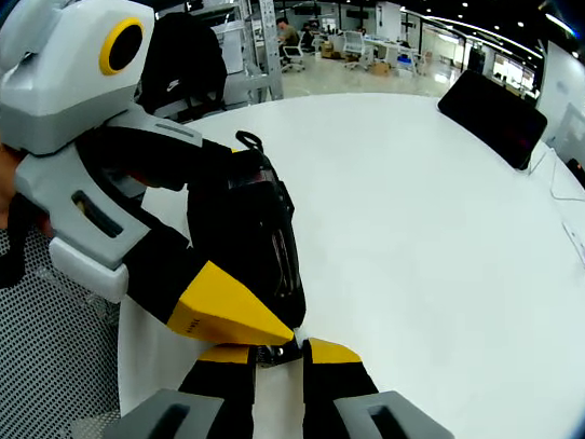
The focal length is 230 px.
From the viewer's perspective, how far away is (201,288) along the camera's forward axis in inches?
2.86

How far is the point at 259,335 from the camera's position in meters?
0.08

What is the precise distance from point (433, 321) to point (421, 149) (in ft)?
0.75

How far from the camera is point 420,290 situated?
141mm

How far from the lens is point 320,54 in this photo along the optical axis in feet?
11.43

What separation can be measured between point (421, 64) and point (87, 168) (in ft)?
16.68

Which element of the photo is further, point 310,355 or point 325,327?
point 325,327

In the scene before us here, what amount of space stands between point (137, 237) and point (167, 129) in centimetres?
8.8

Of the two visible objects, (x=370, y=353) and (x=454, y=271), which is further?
(x=454, y=271)

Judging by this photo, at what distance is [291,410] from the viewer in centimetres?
9.6

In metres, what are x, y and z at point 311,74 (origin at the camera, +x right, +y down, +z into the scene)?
(0.302, -2.117, 2.855)

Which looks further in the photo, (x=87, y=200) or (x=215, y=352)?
(x=215, y=352)

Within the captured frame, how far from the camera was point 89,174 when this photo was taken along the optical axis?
0.229ft

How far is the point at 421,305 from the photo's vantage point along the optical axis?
13.3 cm

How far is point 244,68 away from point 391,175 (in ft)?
2.96

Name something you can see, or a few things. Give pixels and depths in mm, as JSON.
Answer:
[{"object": "black backpack", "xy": [239, 213], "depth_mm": 94}]

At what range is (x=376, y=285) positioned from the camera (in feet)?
0.48

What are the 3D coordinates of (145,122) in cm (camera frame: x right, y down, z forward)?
(-9.2, -6.3, 11.4)
